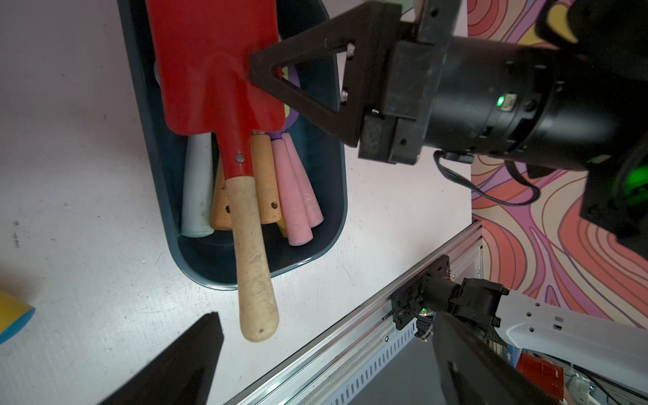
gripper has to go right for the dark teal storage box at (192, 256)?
no
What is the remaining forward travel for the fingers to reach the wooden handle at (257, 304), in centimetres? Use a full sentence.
Ignoring sideways offset, the wooden handle at (257, 304) is ahead of the fingertips along the gripper's pointing direction by 2.5 centimetres.
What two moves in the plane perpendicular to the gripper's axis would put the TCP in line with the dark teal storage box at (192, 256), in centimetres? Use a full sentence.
Aligning the claw with the dark teal storage box at (192, 256) in the gripper frame takes 10.3 centimetres left and 2.9 centimetres down.
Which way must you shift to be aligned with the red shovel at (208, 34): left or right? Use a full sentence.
Measured against the claw, the red shovel at (208, 34) lies left.
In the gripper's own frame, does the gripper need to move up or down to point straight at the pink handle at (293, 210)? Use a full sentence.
To aim directly at the pink handle at (293, 210), the end effector must shift, in its own frame, down.
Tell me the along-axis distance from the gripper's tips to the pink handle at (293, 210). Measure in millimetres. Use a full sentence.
Measured along the approach axis, the fingertips are short of the pink handle at (293, 210) by 132 millimetres.
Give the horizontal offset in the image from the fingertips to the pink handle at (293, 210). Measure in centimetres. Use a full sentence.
The left/right displacement of the pink handle at (293, 210) relative to the tool tip is 3.0 centimetres left.
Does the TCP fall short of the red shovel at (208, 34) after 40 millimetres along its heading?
yes
